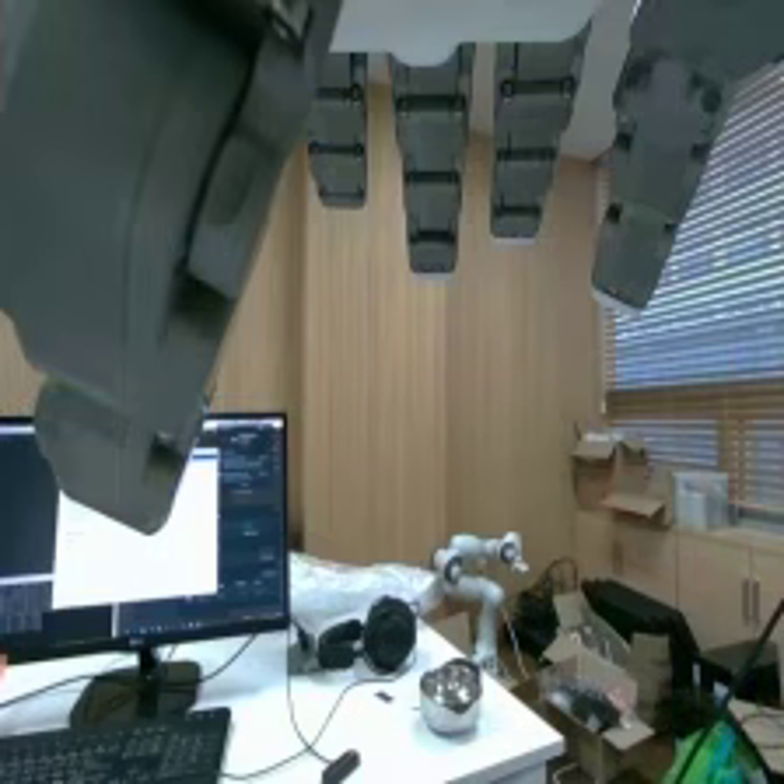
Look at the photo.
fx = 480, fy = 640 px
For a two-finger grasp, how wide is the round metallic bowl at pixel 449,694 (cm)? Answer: 10 centimetres
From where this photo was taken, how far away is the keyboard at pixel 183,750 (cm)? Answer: 72 centimetres
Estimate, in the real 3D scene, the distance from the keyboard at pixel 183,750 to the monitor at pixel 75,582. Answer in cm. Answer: 33 centimetres
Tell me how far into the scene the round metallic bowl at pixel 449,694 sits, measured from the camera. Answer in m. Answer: 0.80 metres
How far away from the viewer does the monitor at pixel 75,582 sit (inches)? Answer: 34 inches
